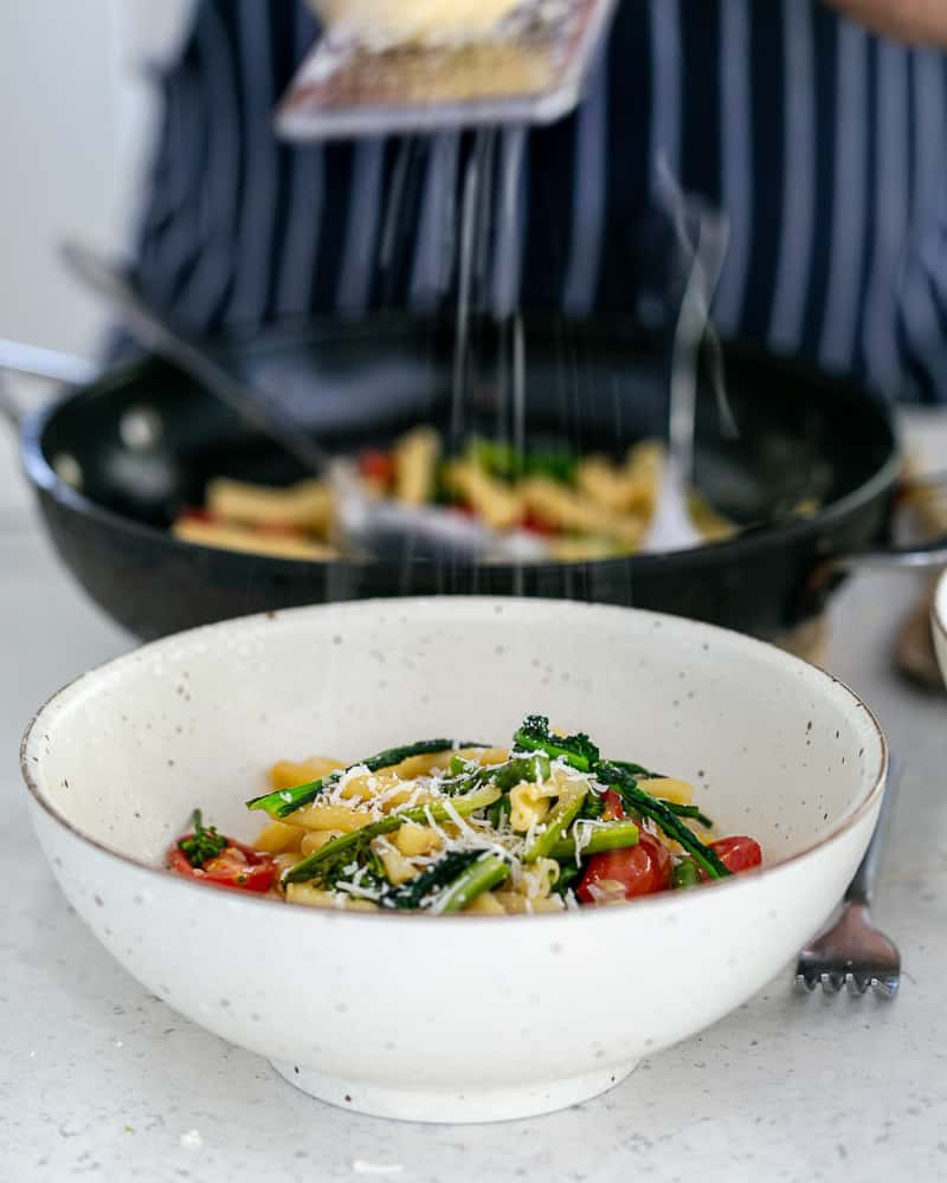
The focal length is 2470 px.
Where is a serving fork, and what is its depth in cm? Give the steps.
Pixel: (855, 929)
Edge pixels: (836, 993), (893, 765)
Size in the image = √((893 − 836)² + (993 − 765)²) = 235 px
True size ≈ 6.0 cm
Distance from the camera = focal length × true size / size in the image = 2470 × 6.0 / 235 = 63.1 cm
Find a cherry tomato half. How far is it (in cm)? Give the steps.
Pixel: (229, 868)
Edge pixels: (168, 862), (275, 872)
Size in the image = √((275 − 168)² + (872 − 862)²) = 107 px
True size ≈ 2.7 cm
Distance from the camera = focal length × true size / size in the image = 2470 × 2.7 / 107 = 62.3 cm
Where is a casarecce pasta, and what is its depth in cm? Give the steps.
Pixel: (468, 829)
Edge pixels: (169, 853), (752, 839)
Size in the image = √((752 − 169)² + (853 − 839)²) = 583 px
True size ≈ 14.0 cm
Distance from the camera = focal length × true size / size in the image = 2470 × 14.0 / 583 = 59.3 cm
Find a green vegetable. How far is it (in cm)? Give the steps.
Pixel: (374, 765)
Edge pixels: (249, 808), (483, 744)
Size in the image = √((483 − 249)² + (808 − 744)²) = 243 px
True size ≈ 6.1 cm
Distance from the camera = focal length × true size / size in the image = 2470 × 6.1 / 243 = 62.0 cm
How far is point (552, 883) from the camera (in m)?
0.57
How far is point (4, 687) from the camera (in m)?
0.83
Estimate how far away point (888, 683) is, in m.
0.82
